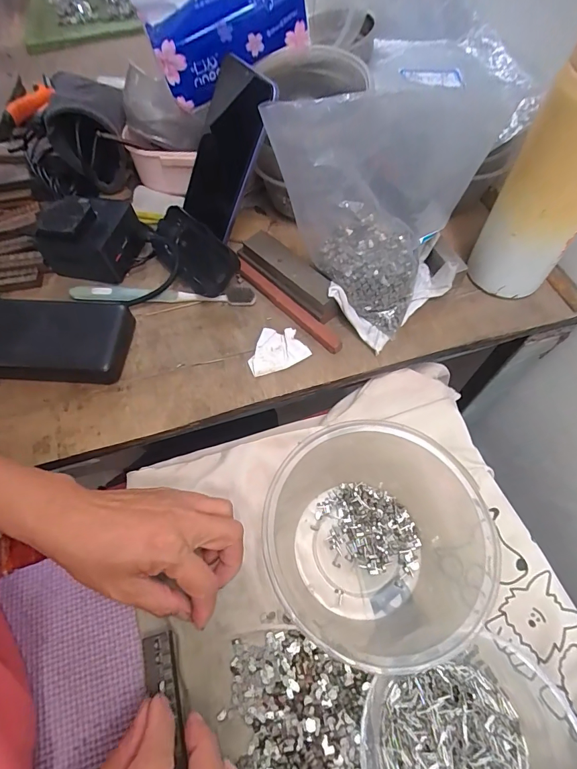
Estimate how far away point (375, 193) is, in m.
0.267
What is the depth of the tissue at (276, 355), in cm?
35.2
